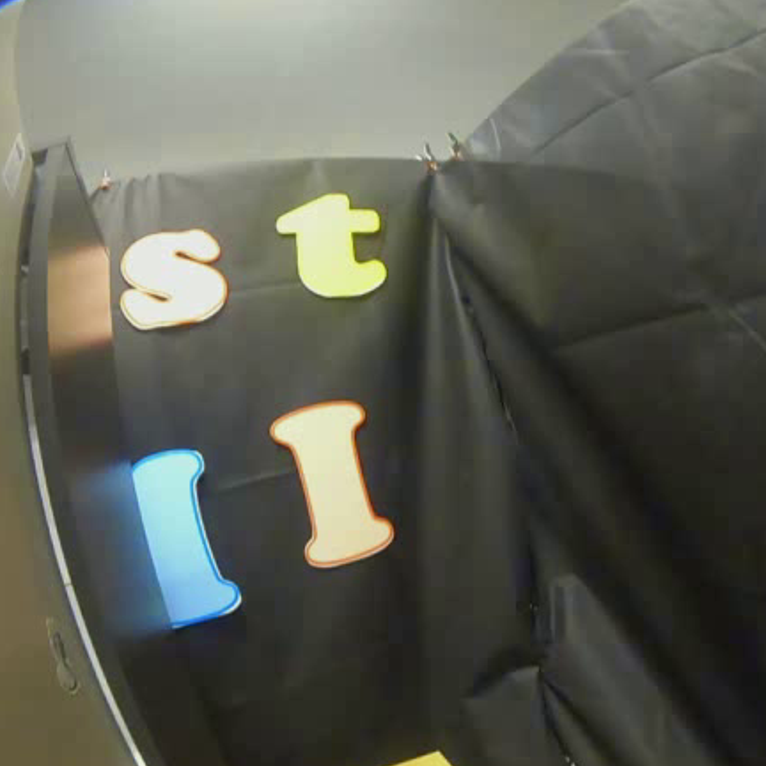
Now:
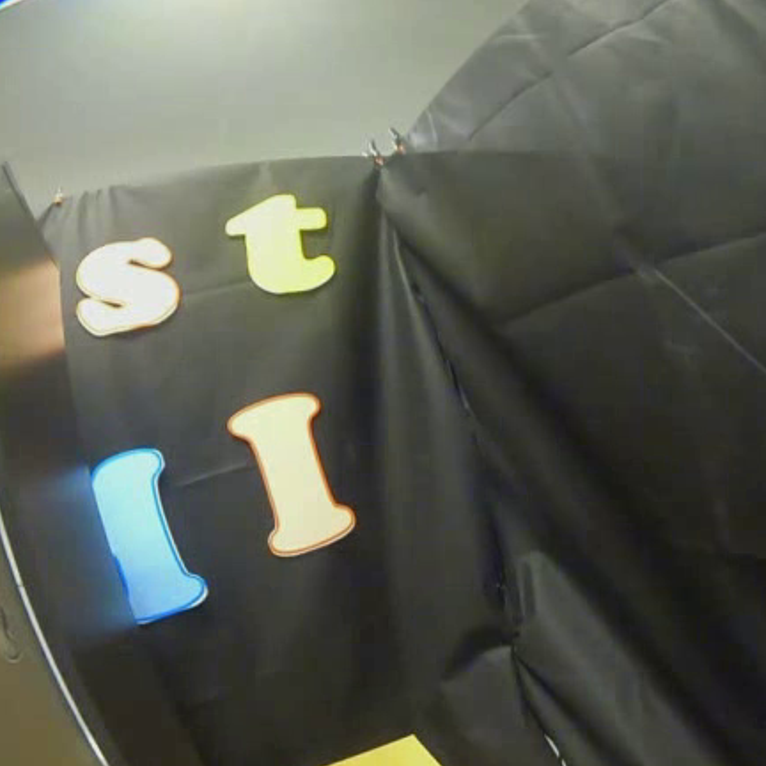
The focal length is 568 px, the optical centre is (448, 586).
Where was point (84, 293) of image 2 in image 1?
[129, 283]
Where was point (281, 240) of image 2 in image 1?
[332, 241]
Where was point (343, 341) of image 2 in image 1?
[390, 350]
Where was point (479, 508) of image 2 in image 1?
[517, 527]
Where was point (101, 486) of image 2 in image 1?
[141, 486]
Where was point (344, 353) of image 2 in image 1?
[391, 363]
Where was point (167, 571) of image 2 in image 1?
[202, 576]
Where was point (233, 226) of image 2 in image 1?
[283, 223]
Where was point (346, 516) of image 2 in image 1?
[385, 530]
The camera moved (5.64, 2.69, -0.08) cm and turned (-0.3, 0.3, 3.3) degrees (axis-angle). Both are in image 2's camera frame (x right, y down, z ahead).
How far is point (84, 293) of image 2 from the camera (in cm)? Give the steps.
In image 1: (129, 283)
Lens distortion: too large to triangulate
Depth: about 70.9 cm
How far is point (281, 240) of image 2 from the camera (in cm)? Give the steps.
In image 1: (332, 241)
Lens distortion: too large to triangulate
Depth: about 87.8 cm
